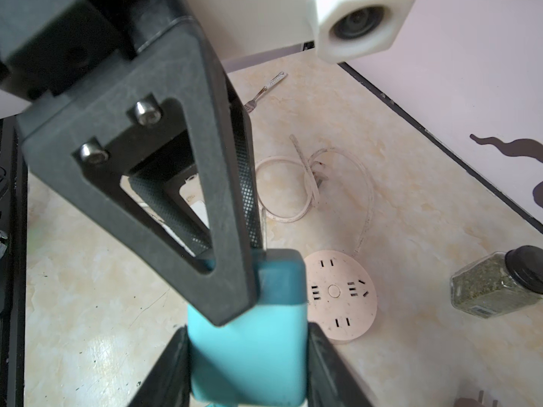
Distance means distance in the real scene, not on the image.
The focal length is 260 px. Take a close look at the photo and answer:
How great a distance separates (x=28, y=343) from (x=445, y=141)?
73.6cm

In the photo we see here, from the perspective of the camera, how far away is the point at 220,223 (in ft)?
0.249

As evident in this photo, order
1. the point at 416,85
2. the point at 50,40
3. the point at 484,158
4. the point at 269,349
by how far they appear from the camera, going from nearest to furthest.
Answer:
the point at 50,40 < the point at 269,349 < the point at 484,158 < the point at 416,85

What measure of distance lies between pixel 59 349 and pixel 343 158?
49.1 centimetres

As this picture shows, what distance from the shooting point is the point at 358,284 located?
1.085ft

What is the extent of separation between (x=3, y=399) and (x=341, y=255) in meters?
0.419

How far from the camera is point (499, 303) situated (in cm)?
31.1

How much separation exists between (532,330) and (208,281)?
0.447 metres

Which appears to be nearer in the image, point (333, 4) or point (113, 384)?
point (333, 4)

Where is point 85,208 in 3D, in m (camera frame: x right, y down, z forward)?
(-0.058, 0.001, 0.074)

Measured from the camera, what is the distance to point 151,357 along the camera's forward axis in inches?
11.62

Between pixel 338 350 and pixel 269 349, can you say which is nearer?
pixel 269 349

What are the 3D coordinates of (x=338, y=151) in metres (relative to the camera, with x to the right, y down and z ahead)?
(0.122, -0.092, 0.487)

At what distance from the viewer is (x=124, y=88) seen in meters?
0.069

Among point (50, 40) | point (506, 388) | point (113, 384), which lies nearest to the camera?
point (50, 40)

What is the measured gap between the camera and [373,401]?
0.296m

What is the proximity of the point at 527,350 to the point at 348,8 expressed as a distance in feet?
1.416

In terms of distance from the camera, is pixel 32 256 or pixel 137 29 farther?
pixel 32 256

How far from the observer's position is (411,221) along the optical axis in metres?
0.421

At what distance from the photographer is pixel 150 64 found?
0.068 metres

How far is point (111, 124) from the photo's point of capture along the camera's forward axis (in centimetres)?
7.1

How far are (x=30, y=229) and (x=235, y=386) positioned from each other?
18.13 inches

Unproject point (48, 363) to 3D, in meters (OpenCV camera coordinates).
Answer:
(-0.261, 0.175, 0.282)
